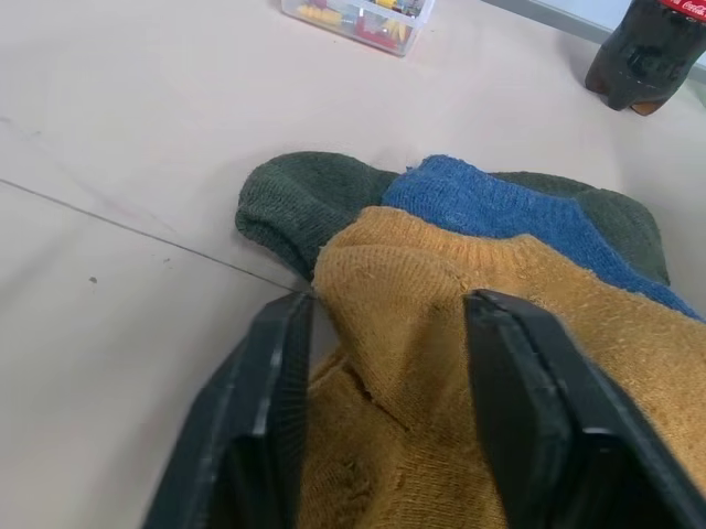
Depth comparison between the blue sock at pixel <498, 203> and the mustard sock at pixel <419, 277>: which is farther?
The blue sock
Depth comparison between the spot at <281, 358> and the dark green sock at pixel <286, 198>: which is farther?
The dark green sock at pixel <286, 198>
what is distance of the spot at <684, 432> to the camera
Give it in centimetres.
Approximately 9.5 cm
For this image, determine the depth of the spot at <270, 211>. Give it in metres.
Approximately 0.135 m
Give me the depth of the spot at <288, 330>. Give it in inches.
Approximately 3.0 in
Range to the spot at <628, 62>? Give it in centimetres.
Approximately 29.7 cm
